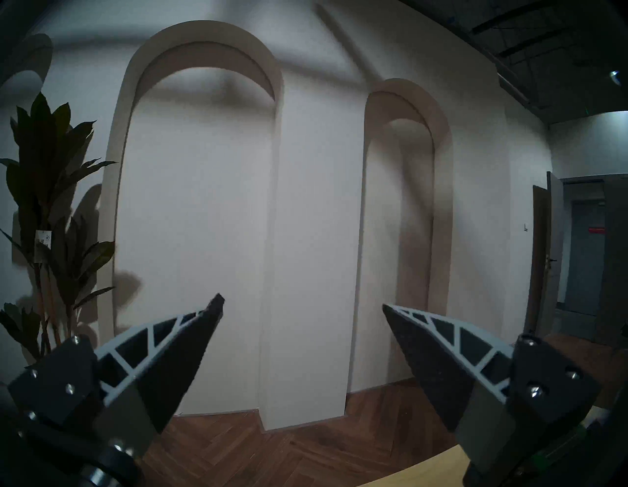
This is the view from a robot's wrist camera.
closer one (point (90, 289), point (279, 424)):
point (90, 289)
straight-line distance point (90, 289) to point (279, 424):
1.17 meters
extra depth of point (515, 336) over point (253, 30):
1.28 meters
point (195, 407) range from camera:
1.23 meters
depth of point (171, 212):
1.19 meters
